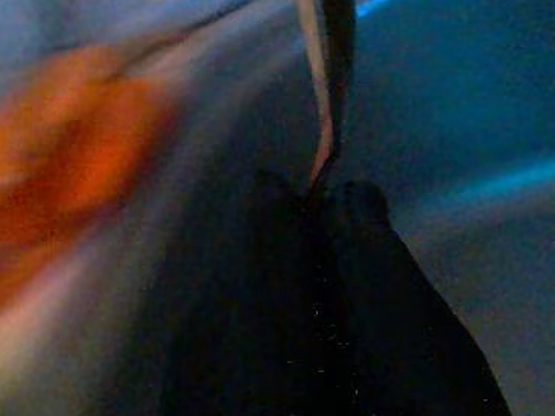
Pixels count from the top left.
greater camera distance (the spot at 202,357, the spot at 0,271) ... The spot at 0,271.
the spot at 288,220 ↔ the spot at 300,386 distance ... 1.0 in.
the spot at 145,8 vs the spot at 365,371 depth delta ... 15.9 in.
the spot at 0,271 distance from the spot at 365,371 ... 14.4 in.
